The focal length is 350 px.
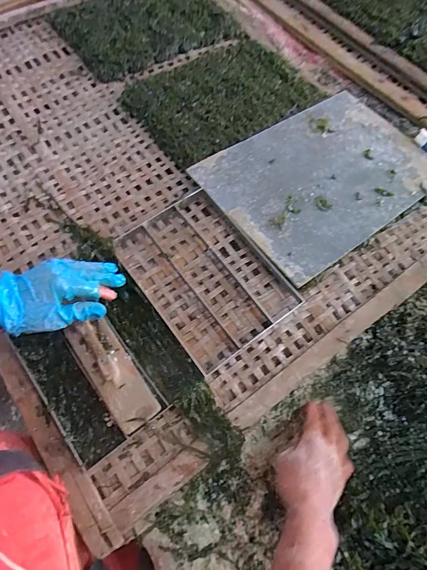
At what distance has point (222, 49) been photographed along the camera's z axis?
30.77 inches

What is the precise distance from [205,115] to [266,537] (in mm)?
687

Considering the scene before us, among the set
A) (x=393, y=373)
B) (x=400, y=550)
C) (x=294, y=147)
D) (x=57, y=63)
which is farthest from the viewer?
(x=57, y=63)

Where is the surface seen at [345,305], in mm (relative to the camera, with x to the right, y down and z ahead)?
(206, 32, 549)

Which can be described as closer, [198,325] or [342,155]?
[198,325]

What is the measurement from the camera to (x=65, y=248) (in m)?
0.569

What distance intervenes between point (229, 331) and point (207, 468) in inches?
7.12

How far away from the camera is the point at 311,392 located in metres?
0.527

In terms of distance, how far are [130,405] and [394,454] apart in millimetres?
365

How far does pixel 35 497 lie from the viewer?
0.337 metres

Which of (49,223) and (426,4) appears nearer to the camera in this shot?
(49,223)

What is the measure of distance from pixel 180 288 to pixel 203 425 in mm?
196

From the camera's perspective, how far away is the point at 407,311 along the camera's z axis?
602mm

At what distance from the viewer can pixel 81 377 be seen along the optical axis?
47.0 centimetres

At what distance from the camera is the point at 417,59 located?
2.505ft

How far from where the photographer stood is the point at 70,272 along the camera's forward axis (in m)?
0.439

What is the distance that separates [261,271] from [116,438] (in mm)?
311

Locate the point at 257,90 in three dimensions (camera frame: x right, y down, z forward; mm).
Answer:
(90, -396, 717)

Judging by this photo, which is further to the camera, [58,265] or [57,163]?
[57,163]

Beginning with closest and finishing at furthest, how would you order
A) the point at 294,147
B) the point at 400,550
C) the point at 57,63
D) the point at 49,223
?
the point at 400,550
the point at 49,223
the point at 294,147
the point at 57,63

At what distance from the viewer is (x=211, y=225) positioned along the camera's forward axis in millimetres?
581

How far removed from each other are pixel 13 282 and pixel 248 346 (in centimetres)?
31.2

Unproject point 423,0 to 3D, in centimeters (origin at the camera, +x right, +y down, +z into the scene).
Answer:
(51.1, -69.3, 85.9)
